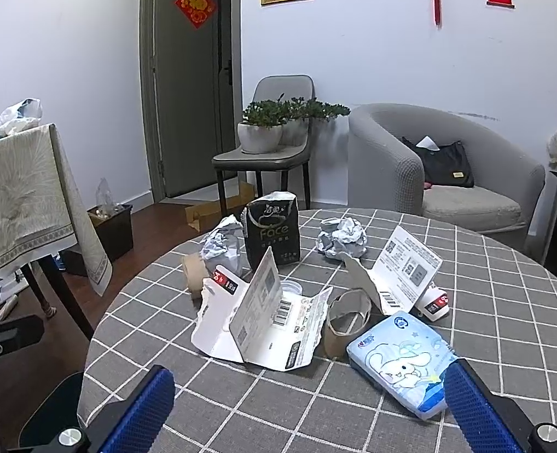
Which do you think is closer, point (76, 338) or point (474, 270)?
point (474, 270)

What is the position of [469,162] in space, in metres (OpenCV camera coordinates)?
(0.827, -0.306, 1.296)

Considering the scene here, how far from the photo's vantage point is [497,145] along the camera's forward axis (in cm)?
116.7

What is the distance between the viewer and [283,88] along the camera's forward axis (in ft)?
5.601

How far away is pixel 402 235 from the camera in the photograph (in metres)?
0.281

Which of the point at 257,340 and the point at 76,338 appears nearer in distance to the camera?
the point at 257,340

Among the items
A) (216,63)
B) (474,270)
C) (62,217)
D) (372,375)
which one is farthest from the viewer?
(216,63)

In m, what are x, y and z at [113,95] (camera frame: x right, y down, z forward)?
(-1.144, -0.930, 2.004)

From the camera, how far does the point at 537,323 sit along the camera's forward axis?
22.5 centimetres

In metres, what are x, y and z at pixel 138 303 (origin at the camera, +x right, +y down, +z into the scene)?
(-0.136, 0.071, 0.300)

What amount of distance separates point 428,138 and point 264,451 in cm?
150.2

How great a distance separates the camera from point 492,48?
1.223 m

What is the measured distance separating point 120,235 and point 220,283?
155.9 centimetres

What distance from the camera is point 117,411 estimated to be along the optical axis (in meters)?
0.074

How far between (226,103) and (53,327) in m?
2.307

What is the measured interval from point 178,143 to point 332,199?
140.0cm

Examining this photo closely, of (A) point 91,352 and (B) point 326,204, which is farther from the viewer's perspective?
(B) point 326,204

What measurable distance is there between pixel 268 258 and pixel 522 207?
48.14 inches

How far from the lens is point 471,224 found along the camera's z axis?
0.997m

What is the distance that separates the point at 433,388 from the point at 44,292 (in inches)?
67.06

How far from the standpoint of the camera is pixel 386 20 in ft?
4.628

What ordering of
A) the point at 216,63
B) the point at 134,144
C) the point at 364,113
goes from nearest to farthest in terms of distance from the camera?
the point at 364,113 → the point at 134,144 → the point at 216,63

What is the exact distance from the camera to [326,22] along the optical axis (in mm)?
1544
